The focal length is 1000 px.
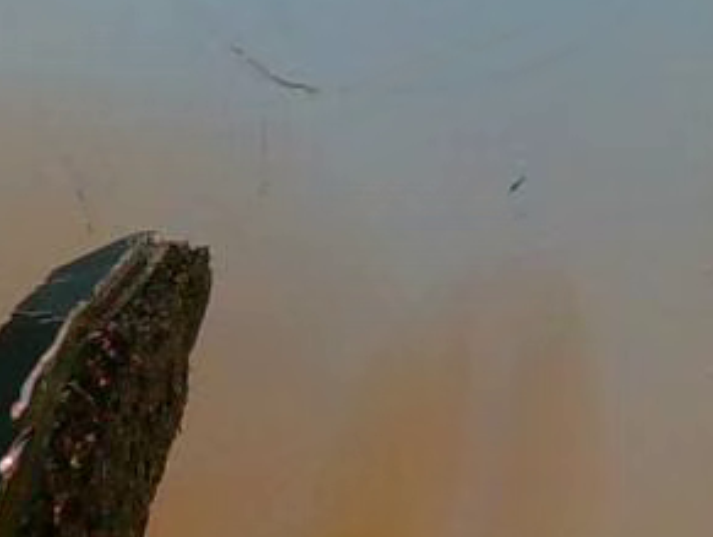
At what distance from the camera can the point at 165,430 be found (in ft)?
0.356

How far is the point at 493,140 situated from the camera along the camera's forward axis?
16.3cm

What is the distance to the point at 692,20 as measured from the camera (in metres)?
0.164

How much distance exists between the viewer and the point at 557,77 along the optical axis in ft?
0.529

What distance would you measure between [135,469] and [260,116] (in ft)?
0.223

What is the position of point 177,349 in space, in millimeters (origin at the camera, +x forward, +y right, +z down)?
(110, -19, 9)

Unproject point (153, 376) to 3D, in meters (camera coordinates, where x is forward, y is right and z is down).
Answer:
(0.101, -0.020, 0.011)

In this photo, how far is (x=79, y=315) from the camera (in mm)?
85

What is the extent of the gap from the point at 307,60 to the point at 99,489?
0.081 meters

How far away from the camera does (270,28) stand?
144 mm

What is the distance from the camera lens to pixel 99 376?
0.279ft

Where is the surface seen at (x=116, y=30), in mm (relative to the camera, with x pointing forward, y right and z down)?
(139, -34, -34)

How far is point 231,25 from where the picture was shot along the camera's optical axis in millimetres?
143

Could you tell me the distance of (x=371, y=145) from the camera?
15.7 cm
